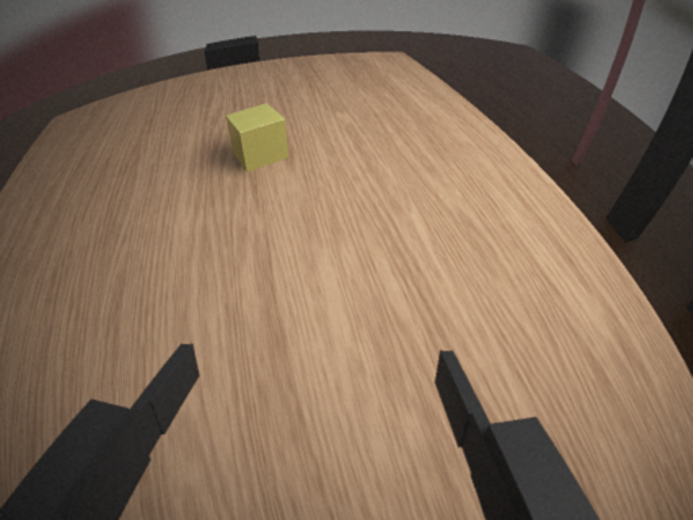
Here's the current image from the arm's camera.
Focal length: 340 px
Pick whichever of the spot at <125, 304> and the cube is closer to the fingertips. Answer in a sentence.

The spot at <125, 304>, it's closer.

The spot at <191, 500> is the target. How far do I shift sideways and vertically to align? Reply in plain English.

3.6 inches to the left and 5.4 inches down, then it's aligned.

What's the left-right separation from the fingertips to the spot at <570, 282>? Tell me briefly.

From here, 9.5 inches to the right.

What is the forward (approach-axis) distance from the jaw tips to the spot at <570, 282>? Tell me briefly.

7.2 inches forward.

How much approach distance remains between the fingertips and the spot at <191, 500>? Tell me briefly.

Around 0.9 inches to go.

